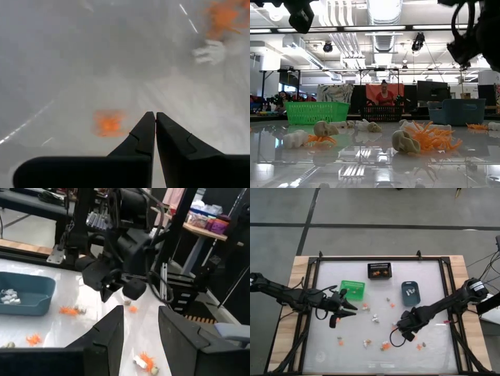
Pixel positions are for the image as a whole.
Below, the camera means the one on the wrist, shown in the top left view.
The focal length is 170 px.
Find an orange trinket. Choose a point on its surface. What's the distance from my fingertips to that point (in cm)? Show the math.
Where the fingertips would meet: pixel (158, 122), depth ≈ 10.9 cm
Orange trinket: pixel (109, 123), depth ≈ 15.8 cm
Forward = object depth - fingertip depth = 15.8 - 10.9 = 4.9 cm
Right of the fingertips ≈ -4.1 cm
Down from the fingertips ≈ 1.0 cm
Distance = √(forward² + right² + down²) = √(4.9² + (-4.1)² + 1.0²) = 6.5 cm
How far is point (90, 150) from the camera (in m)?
0.17
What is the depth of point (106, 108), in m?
0.15
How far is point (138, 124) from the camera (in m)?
0.09
